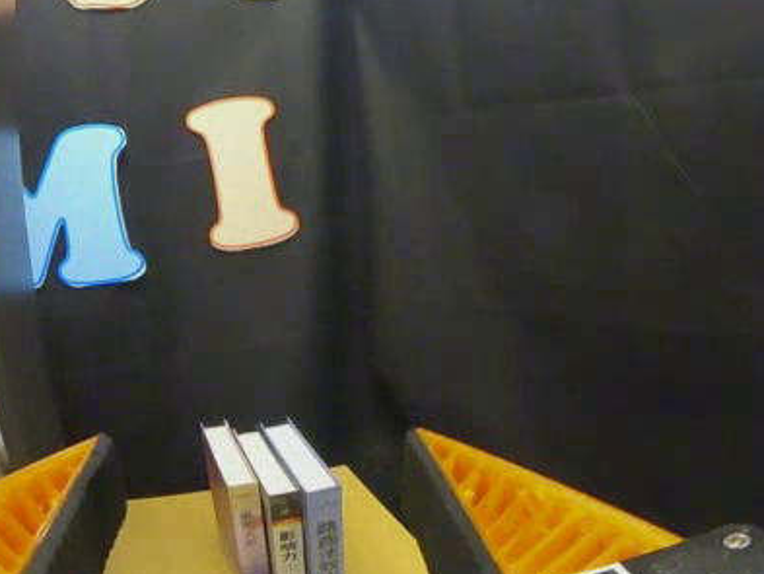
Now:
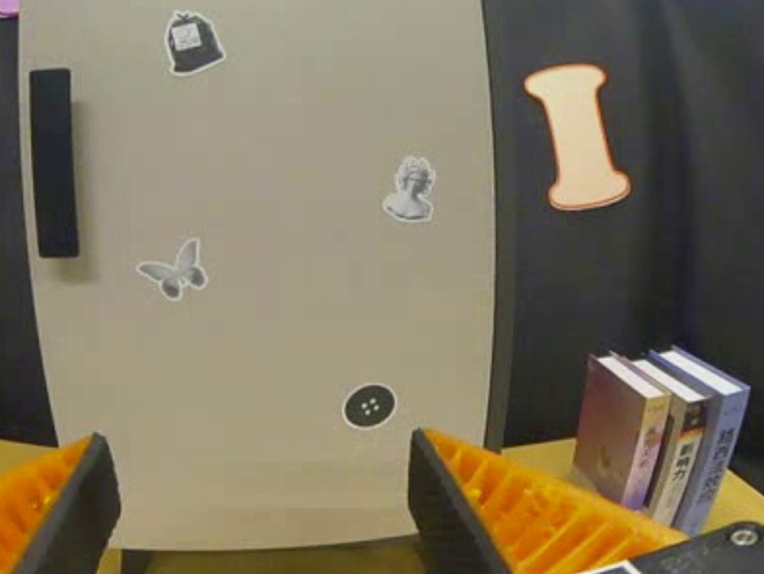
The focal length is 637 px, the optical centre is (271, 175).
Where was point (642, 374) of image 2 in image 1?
[241, 453]
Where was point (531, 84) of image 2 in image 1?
[193, 119]
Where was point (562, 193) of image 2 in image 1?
[224, 233]
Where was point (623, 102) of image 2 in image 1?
[296, 135]
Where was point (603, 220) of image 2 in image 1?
[268, 261]
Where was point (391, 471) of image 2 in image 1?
out of view
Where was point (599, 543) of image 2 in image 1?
on the gripper
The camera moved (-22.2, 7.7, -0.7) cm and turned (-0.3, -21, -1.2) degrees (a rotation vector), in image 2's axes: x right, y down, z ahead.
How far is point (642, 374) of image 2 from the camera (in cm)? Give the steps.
Match in image 1: (241, 453)
Lens distortion: too large to triangulate
Depth ≈ 55.1 cm
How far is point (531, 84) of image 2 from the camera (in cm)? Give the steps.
Match in image 1: (193, 119)
Lens distortion: too large to triangulate
Depth ≈ 115.2 cm
